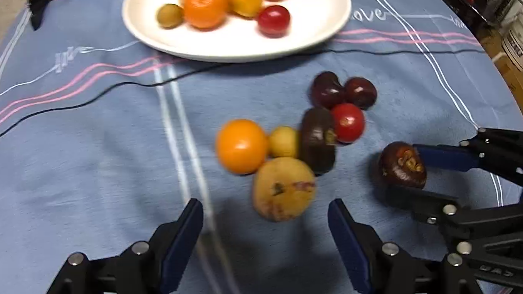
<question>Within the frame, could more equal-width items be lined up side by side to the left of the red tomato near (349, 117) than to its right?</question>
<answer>yes</answer>
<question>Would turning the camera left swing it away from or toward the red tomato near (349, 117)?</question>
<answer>away from</answer>
